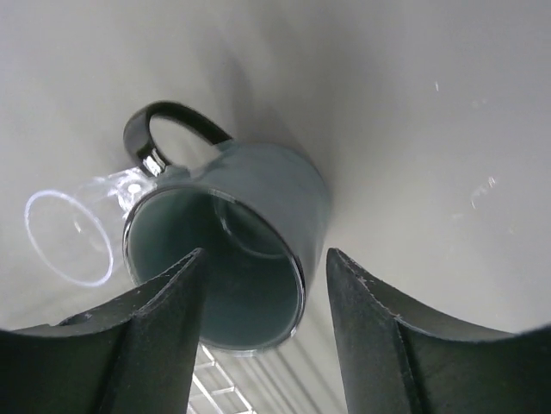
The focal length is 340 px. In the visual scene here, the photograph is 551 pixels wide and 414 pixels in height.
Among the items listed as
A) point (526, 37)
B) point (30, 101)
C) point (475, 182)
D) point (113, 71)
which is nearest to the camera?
point (526, 37)

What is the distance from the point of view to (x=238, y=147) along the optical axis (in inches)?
7.68

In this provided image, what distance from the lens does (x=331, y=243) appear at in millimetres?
221

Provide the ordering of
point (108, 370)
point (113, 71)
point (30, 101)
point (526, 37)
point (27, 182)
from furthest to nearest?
point (27, 182)
point (30, 101)
point (113, 71)
point (526, 37)
point (108, 370)

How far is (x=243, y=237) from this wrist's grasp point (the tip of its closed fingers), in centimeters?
9.1

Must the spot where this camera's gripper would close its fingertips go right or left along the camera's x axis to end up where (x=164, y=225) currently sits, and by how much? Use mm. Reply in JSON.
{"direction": "left", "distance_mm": 54}

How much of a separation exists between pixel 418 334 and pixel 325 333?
20.5 centimetres

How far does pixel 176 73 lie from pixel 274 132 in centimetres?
7.2

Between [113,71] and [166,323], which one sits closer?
[166,323]

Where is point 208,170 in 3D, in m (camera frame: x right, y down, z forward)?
(-0.029, -0.017, 0.149)

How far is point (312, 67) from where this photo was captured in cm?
18.2

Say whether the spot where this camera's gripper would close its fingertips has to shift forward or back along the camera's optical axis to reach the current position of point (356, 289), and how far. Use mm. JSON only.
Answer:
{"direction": "back", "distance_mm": 50}

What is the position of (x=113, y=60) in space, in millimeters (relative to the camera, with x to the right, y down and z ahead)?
(-106, -97, 218)

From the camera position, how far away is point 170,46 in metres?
0.20

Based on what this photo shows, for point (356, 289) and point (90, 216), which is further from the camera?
point (90, 216)

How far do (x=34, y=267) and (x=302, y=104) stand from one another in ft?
1.06

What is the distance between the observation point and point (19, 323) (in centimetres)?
39.6

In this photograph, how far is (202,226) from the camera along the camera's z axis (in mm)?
217

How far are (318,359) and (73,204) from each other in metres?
0.24

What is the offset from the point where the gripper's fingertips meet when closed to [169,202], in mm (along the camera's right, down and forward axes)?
(-50, -24, 21)

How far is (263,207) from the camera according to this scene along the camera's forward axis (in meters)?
0.14

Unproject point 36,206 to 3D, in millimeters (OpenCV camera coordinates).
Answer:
(-215, -3, 300)

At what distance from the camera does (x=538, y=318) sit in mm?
198

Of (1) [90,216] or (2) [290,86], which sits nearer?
(2) [290,86]

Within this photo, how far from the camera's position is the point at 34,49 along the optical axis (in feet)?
0.77

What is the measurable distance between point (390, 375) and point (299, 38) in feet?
0.55

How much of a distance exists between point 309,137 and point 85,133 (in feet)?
0.56
